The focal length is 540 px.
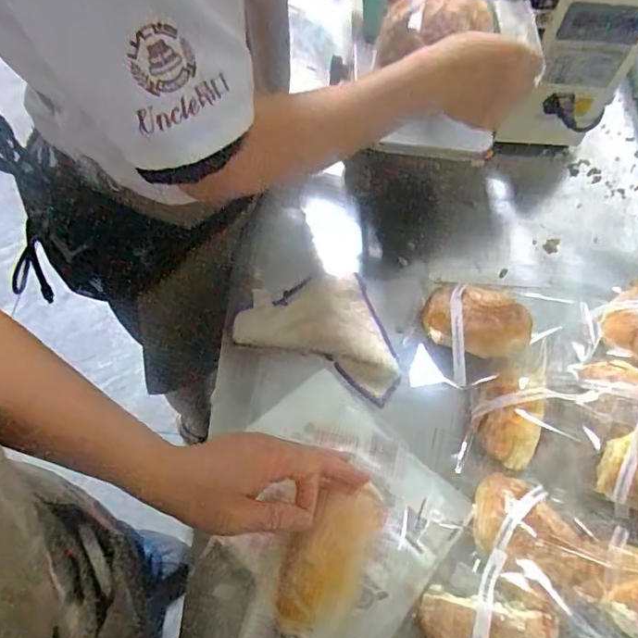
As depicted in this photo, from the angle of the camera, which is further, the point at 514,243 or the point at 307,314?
the point at 514,243

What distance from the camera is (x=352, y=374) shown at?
586 mm

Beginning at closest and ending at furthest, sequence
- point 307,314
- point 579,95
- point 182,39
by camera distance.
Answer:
point 182,39
point 307,314
point 579,95

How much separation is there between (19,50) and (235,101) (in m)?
0.163

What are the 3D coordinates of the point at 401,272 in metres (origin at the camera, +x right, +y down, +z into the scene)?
(0.116, -0.065, 0.759)

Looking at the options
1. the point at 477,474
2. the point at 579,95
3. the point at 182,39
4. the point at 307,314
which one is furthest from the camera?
the point at 579,95

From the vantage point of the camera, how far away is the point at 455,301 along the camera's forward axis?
58.9 cm

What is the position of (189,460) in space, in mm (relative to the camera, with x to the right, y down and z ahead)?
(-86, 94, 353)

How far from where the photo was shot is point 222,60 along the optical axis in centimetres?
36.0

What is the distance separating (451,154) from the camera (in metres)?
0.572

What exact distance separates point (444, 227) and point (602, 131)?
0.984 feet

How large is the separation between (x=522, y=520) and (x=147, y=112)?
1.504 feet

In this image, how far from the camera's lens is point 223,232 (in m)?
0.574

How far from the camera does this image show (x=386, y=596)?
1.530 feet

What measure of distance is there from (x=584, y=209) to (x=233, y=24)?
56.7cm

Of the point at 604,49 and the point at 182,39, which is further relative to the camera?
the point at 604,49

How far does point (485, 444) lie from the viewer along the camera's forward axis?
1.789ft

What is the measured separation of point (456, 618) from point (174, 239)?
0.457m

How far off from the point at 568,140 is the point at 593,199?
3.65 inches

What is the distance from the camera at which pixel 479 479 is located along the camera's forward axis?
1.769 feet

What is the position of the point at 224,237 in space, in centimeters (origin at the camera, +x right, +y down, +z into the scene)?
(-10.1, -8.7, 57.7)

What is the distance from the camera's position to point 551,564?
0.469 m

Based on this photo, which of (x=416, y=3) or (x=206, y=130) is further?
(x=416, y=3)
